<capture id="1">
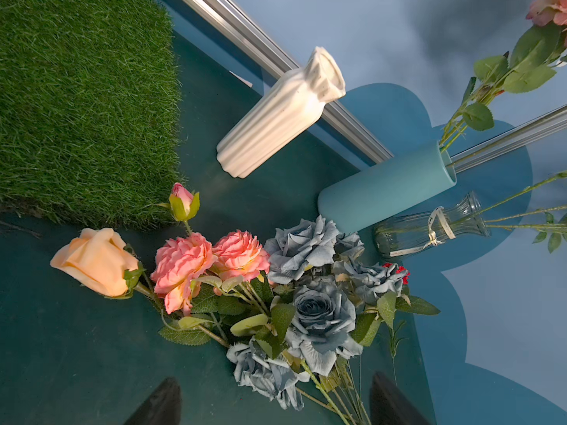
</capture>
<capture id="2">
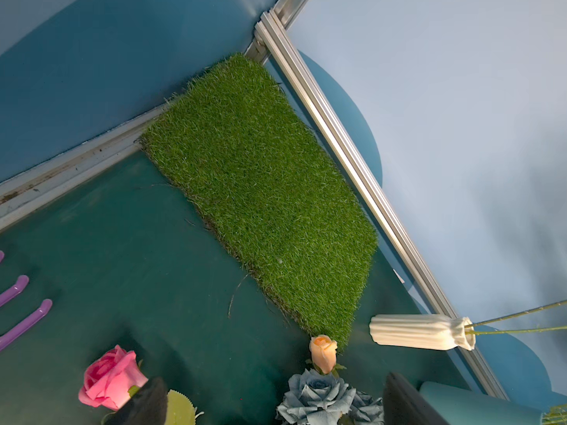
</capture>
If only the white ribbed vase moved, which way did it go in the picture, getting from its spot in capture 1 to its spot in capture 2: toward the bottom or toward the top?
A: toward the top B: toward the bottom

B

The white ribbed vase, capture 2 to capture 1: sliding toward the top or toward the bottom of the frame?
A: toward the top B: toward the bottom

A

